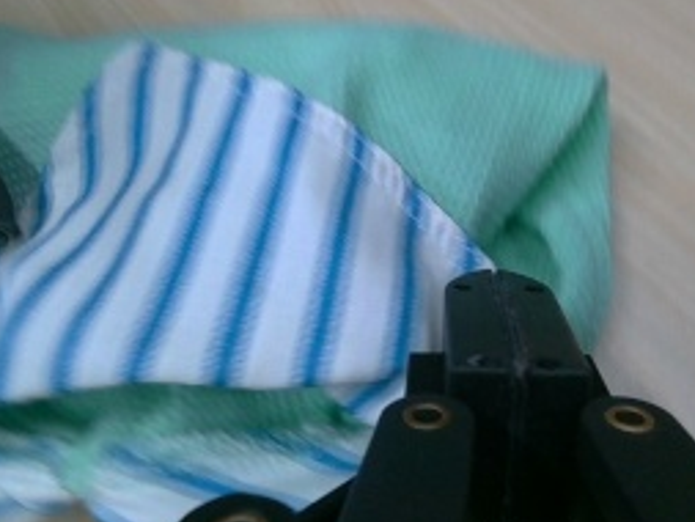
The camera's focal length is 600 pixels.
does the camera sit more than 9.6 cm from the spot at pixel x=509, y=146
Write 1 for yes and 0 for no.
1

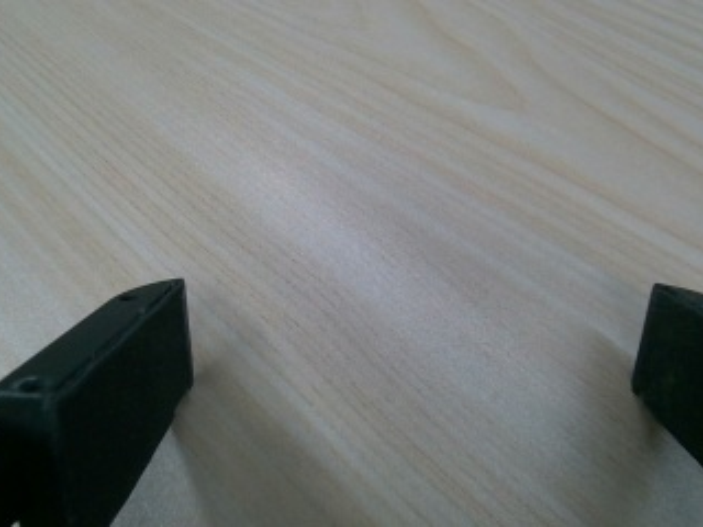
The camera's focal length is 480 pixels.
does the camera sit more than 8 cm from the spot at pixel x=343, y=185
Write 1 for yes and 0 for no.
1

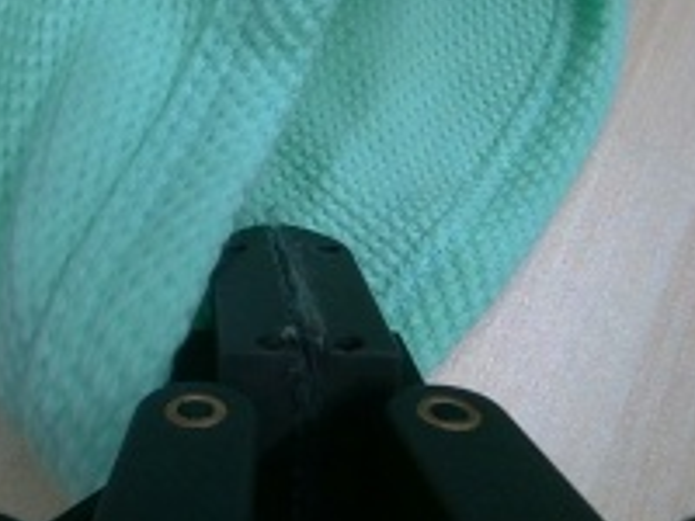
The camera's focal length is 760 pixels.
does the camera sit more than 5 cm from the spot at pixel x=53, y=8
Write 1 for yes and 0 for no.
1

